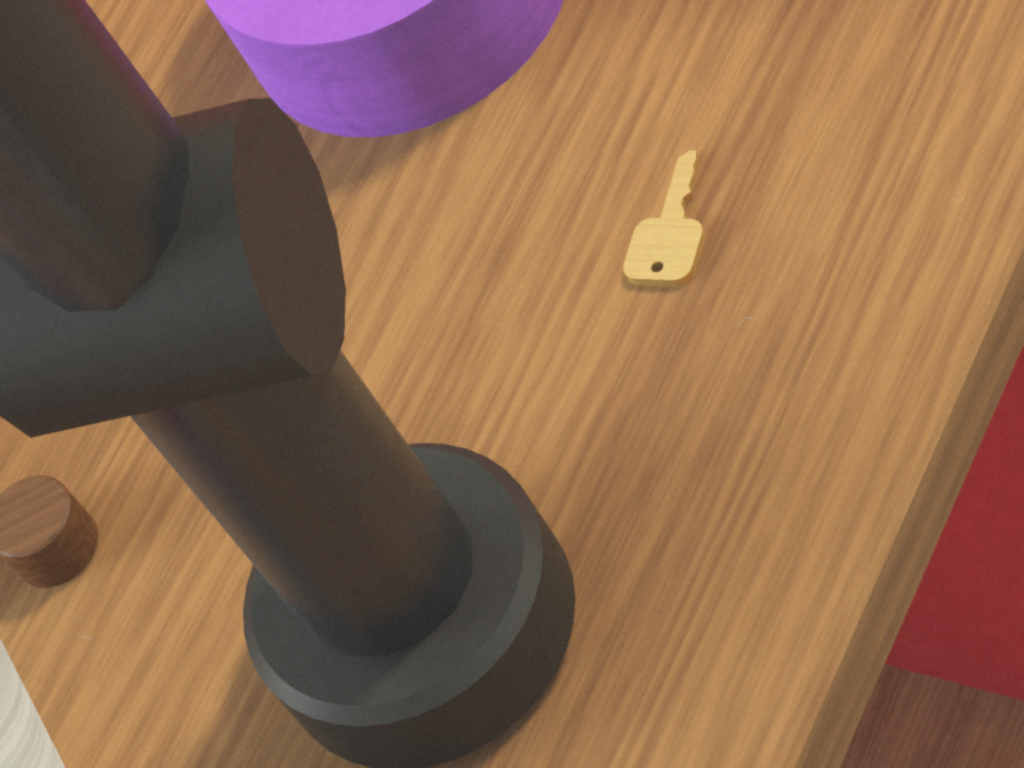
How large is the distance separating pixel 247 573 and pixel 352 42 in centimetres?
16.6

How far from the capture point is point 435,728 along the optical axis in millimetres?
880

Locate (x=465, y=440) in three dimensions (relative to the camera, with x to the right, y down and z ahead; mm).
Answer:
(-14, 17, 957)

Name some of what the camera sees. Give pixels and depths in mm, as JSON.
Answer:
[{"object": "key", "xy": [668, 236], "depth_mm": 967}]

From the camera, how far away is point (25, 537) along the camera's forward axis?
0.969 metres

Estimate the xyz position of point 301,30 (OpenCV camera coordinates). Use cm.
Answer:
(-6.5, -10.8, 100.3)

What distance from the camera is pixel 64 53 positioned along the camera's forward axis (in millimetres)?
698

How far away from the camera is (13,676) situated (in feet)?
2.022

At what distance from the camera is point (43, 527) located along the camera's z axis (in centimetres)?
96.8

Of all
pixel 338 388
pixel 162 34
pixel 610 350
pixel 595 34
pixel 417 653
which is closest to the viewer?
pixel 338 388

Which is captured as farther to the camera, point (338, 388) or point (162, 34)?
point (162, 34)

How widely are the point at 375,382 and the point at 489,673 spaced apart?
0.449 ft

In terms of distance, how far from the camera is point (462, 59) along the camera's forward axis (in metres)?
1.012

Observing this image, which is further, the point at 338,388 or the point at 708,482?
the point at 708,482

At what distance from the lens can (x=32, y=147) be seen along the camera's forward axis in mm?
703

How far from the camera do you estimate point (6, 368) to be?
761 millimetres

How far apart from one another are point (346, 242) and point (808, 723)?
238 mm

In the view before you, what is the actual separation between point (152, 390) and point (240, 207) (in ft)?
0.171
